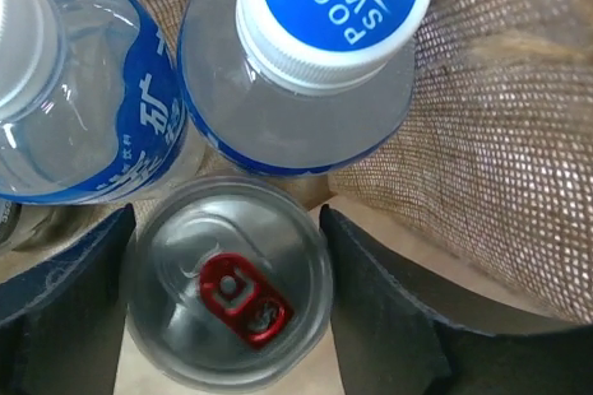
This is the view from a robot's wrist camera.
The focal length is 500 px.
<question>Judging by the image, how wide do you think the can @ x=228, y=278 is, in centimetres? Reply in plain English.</question>
<answer>Approximately 5.5 cm.</answer>
<question>I'd like the distance from the camera to the can @ x=228, y=278. Use centimetres. Reply in plain English.</question>
<answer>Somewhere near 13.2 cm.</answer>
